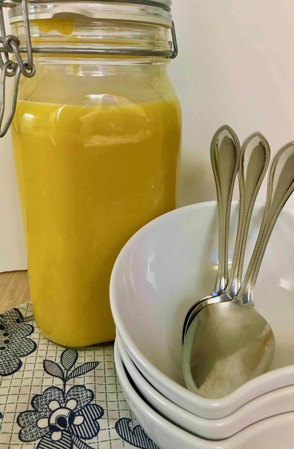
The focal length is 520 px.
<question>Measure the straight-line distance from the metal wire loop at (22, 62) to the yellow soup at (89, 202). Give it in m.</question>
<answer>0.089 metres or so.</answer>
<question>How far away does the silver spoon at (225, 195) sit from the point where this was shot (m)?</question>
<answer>0.354 metres, roughly.</answer>
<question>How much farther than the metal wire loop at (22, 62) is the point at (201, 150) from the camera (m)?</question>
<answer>That's about 0.129 metres.</answer>
